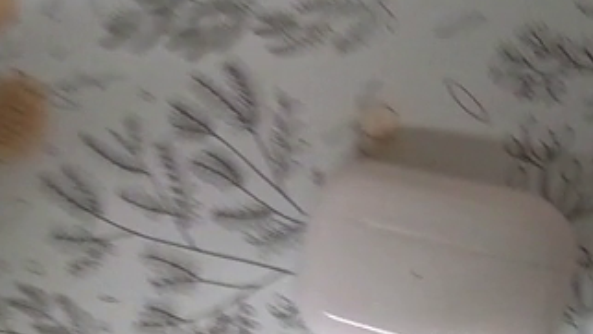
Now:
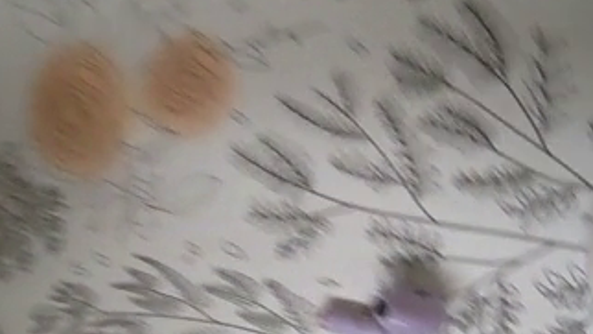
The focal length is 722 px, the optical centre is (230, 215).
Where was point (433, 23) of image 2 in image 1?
[204, 80]
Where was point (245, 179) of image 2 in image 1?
[49, 204]
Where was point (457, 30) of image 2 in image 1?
[221, 87]
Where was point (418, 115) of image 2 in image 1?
[188, 156]
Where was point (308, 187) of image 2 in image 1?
[98, 213]
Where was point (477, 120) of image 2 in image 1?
[232, 163]
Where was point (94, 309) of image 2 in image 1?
out of view
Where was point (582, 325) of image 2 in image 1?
out of view
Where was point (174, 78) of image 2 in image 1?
out of view
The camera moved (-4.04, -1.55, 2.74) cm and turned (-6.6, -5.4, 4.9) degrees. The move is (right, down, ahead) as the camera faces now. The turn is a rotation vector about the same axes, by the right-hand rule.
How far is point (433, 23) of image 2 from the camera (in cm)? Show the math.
In image 1: (204, 80)
Lens distortion: small
With the camera's turn undone = (204, 80) rotated by (6.6, 5.4, -4.9) degrees = (257, -9)
Shift in x = 257 − 433 = -176 px
Pixels from centre = 257 − 230 = 27 px
Depth = (focal length × move right − pixels from centre × move ahead) ÷ shift = (722 × (-4.04) − 27 × 2.74) ÷ (-176) = (-2916.88 − 73.98) ÷ (-176) = -2990.86 ÷ (-176) = 17.0 cm
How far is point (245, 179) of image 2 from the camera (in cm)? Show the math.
In image 1: (49, 204)
Lens distortion: small
With the camera's turn undone = (49, 204) rotated by (6.6, 5.4, -4.9) degrees = (115, 134)
Shift in x = 115 − 245 = -130 px
Pixels from centre = 115 − 230 = -115 px
Depth = (focal length × move right − pixels from centre × move ahead) ÷ shift = (722 × (-4.04) − (-115) × 2.74) ÷ (-130) = (-2916.88 − (-315.1)) ÷ (-130) = -2601.78 ÷ (-130) = 20.0 cm
